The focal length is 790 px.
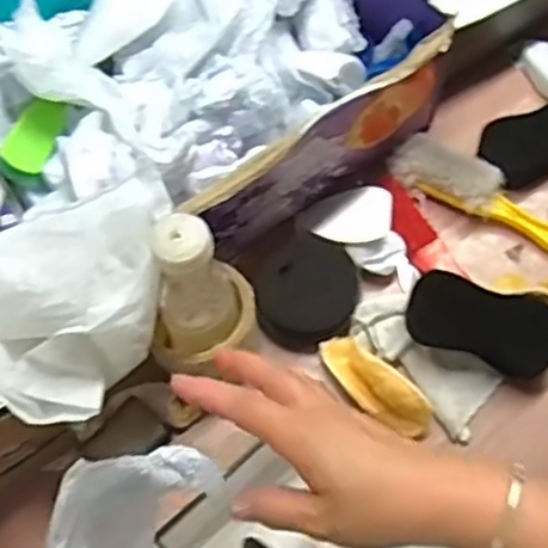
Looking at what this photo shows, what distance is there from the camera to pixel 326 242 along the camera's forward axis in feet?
2.30

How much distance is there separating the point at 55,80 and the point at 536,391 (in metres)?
0.47

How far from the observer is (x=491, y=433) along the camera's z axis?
25.19 inches

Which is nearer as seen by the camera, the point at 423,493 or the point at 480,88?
the point at 423,493

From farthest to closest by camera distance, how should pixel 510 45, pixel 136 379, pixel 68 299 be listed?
pixel 510 45
pixel 136 379
pixel 68 299

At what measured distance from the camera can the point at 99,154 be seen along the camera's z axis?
0.61 metres

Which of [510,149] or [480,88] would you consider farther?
[480,88]

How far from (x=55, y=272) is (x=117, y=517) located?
0.16 meters

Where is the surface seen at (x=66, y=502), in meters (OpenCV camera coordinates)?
(-0.113, 0.124, 0.451)

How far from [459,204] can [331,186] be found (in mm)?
118

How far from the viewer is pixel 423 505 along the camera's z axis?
0.39m

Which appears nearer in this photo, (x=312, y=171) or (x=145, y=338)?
(x=145, y=338)

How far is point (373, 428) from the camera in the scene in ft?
1.35

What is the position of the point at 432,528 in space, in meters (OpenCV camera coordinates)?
(0.077, 0.122, 0.388)

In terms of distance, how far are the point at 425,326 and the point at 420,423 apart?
0.08 m

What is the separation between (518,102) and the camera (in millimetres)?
798

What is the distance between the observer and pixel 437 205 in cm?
73.1

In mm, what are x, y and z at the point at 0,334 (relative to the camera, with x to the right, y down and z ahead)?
(-179, 39, 537)

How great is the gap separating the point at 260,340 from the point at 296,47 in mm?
276

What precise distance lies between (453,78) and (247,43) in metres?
0.25

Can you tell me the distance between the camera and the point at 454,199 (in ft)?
2.33

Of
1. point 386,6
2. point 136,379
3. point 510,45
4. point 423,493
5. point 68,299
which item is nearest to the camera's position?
point 423,493

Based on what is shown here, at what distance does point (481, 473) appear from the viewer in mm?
385
